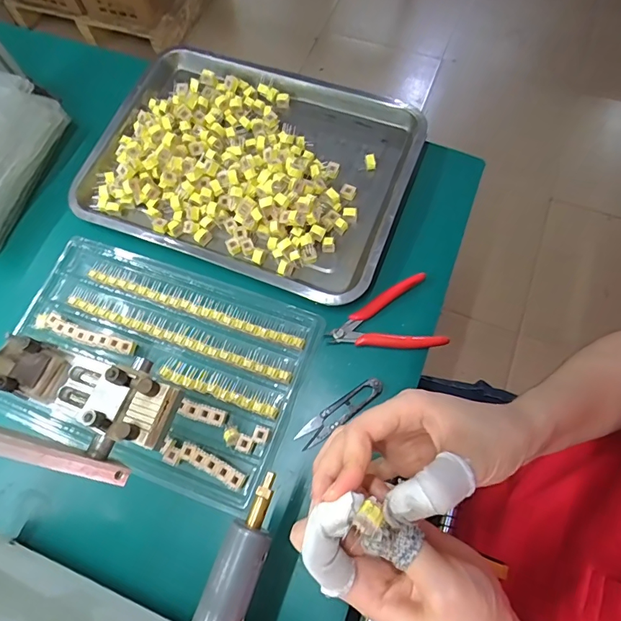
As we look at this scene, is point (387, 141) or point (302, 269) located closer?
point (302, 269)

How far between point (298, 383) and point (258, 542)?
0.570 feet

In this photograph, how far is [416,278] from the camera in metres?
0.46

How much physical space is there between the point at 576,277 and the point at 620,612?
1.53m

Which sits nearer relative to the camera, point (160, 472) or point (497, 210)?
point (160, 472)

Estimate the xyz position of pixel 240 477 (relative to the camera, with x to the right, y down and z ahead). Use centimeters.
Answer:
(-6.5, 15.6, 39.4)

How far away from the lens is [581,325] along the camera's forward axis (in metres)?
1.59

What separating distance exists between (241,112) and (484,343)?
0.98m

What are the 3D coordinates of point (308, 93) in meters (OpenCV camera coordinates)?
(-0.002, -0.282, 0.546)

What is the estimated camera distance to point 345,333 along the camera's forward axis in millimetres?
443

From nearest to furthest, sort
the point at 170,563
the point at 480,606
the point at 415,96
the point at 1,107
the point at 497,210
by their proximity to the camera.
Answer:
the point at 480,606
the point at 170,563
the point at 1,107
the point at 497,210
the point at 415,96

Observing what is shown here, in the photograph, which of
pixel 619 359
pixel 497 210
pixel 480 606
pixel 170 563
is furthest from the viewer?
pixel 497 210

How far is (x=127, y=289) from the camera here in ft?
1.54

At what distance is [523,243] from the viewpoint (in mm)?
1442

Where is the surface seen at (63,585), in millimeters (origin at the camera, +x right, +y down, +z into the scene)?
(-195, 217, 332)

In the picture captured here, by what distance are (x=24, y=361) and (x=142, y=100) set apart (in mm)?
409

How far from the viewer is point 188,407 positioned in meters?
0.42

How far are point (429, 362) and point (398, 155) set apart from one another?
2.816 ft

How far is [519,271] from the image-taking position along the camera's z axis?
151.1cm

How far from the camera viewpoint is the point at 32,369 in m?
0.29

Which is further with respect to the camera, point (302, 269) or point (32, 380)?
point (302, 269)

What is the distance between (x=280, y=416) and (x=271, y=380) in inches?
1.46

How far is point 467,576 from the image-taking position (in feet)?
0.70
